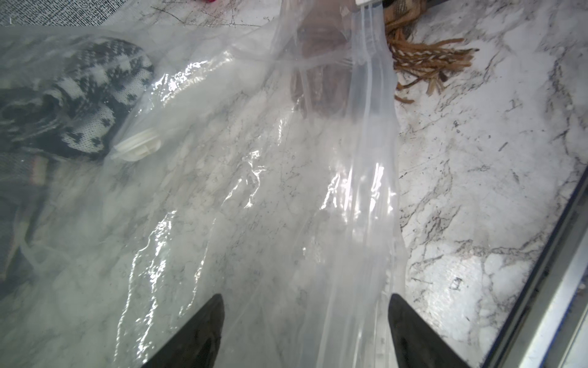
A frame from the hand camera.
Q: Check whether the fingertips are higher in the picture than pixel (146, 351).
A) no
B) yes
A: B) yes
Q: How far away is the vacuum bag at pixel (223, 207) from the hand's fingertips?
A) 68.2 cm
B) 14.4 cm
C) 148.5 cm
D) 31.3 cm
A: B) 14.4 cm
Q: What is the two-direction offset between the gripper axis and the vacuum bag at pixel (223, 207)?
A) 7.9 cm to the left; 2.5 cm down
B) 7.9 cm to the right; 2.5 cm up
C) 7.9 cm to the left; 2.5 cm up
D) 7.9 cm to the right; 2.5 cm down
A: A) 7.9 cm to the left; 2.5 cm down
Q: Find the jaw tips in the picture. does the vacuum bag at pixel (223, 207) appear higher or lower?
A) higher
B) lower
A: A) higher
